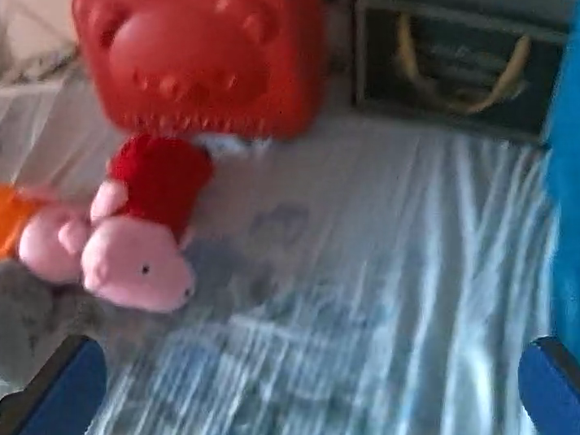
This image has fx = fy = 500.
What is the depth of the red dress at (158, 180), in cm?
51.1
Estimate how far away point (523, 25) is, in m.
0.489
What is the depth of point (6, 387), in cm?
39.6
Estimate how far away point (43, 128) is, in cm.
66.2
